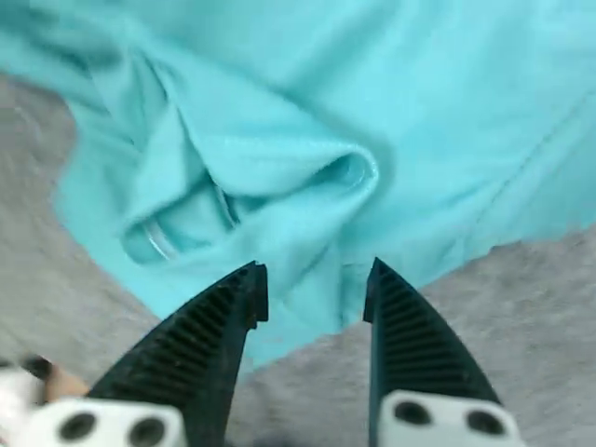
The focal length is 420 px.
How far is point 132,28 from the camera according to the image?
0.138m

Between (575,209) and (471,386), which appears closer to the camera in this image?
(471,386)

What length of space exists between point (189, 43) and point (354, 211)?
3.12 inches

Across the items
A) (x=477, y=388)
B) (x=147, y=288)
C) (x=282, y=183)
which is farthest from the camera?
(x=147, y=288)

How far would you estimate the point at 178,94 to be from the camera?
0.143 m

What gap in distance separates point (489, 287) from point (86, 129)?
169 mm

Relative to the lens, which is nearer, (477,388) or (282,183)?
(477,388)

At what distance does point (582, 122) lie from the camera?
14.5 centimetres

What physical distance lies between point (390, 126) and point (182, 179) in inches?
2.93

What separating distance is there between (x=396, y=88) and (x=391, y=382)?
0.319 feet

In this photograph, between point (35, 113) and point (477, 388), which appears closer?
point (477, 388)

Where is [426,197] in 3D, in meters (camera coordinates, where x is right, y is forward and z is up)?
(0.049, 0.156, 0.007)

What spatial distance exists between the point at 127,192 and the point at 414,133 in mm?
108

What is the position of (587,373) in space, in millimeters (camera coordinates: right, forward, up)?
(136, 195, -72)

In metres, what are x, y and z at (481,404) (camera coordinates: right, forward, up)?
(0.035, 0.078, -0.034)

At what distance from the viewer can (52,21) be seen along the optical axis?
13.8 cm

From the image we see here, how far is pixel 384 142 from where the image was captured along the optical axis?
0.486ft

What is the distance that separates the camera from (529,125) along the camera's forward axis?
0.146 m

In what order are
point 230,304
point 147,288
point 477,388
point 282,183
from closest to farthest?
point 477,388, point 230,304, point 282,183, point 147,288

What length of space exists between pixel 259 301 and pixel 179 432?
0.184ft

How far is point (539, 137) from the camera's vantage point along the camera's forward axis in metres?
0.148

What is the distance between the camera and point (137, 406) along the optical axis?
0.076 metres

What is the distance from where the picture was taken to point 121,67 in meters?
0.142
